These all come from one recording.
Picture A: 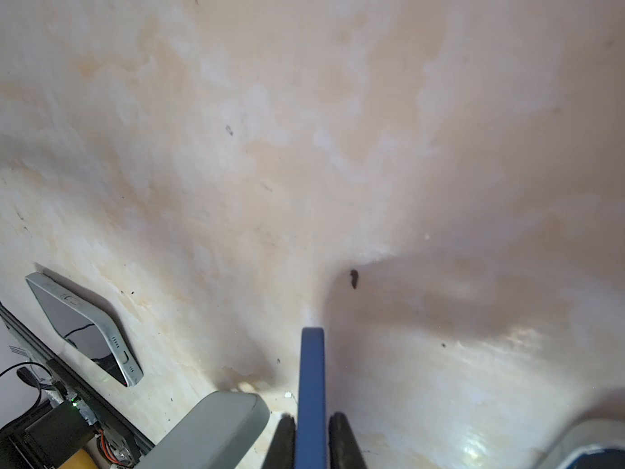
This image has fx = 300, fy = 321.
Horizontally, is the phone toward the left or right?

left

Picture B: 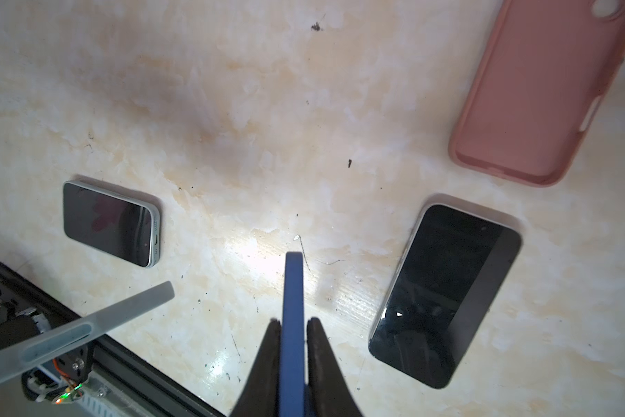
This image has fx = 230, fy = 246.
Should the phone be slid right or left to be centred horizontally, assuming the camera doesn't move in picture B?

right

